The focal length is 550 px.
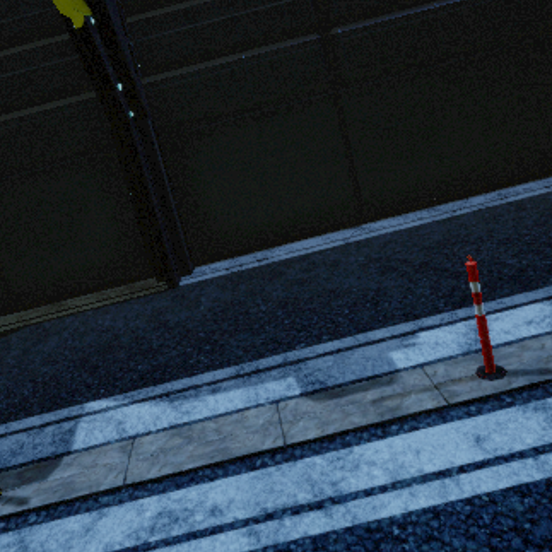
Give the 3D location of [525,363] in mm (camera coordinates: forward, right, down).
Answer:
(4641, 1927, 634)

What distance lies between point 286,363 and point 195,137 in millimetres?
4393

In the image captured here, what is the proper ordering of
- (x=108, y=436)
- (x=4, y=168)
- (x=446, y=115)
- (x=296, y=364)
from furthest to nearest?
(x=446, y=115) → (x=4, y=168) → (x=296, y=364) → (x=108, y=436)

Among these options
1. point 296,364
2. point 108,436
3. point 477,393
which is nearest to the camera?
point 477,393

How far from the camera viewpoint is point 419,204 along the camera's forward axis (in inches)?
367

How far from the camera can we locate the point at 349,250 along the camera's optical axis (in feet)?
26.3

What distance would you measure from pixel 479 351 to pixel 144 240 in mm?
5228

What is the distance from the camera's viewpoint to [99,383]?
593cm

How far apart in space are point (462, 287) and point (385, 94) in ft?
12.5

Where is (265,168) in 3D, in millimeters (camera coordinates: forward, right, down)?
(8667, -188, -1766)

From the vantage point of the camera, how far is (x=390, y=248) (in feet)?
25.3

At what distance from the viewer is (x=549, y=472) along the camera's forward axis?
3647mm

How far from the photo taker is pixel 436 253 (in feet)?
23.5

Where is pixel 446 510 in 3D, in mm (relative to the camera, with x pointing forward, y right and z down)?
(3547, 969, 1320)

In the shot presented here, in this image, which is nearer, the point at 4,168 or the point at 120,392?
the point at 120,392

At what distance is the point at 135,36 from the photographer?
757 centimetres

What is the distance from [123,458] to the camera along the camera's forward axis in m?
4.61

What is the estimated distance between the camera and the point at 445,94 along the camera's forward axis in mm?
8608

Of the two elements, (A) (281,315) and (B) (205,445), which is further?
(A) (281,315)

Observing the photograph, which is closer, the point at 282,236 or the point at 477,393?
the point at 477,393

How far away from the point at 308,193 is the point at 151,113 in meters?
2.83

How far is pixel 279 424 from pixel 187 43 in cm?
573

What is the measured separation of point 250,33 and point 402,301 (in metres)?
4.54
